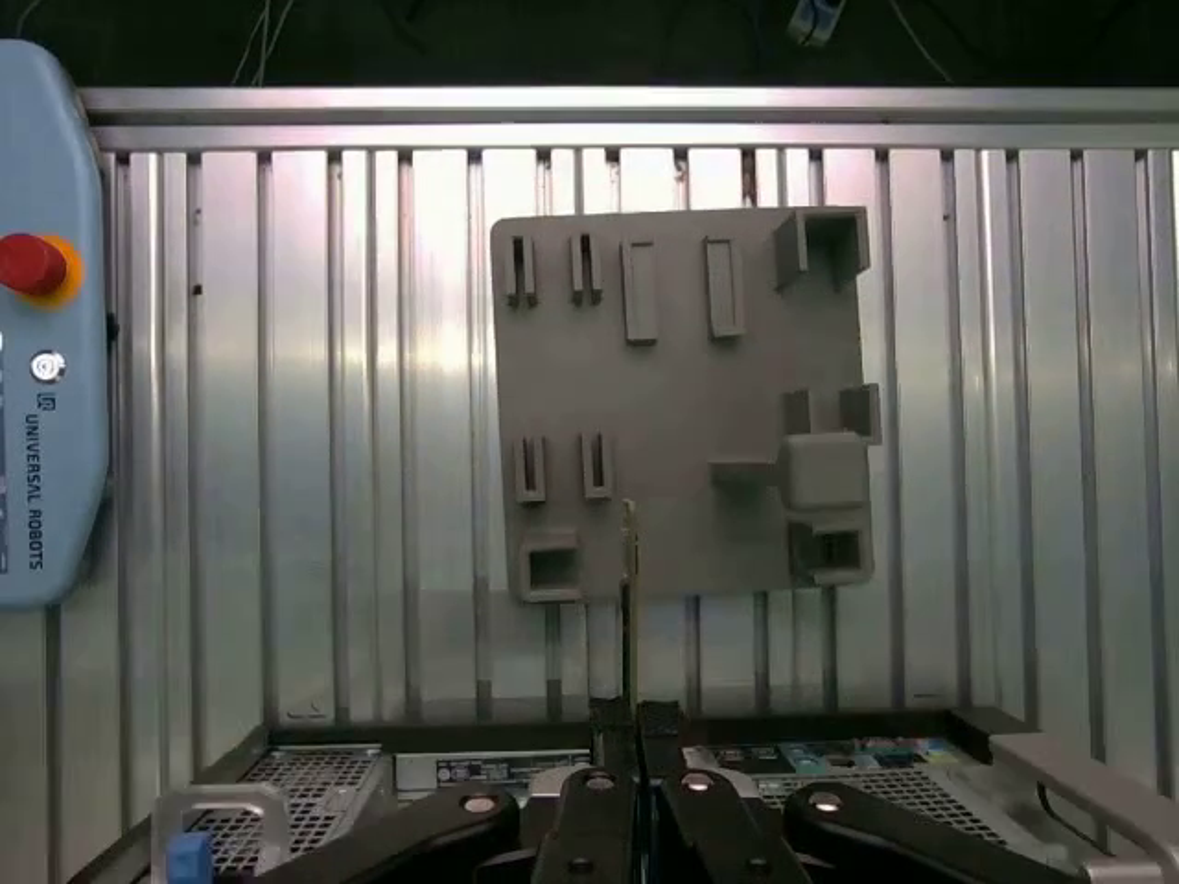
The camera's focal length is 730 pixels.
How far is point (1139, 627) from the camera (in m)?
0.424
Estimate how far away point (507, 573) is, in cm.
40.8
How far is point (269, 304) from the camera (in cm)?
41.4
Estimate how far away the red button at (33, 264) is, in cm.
35.9
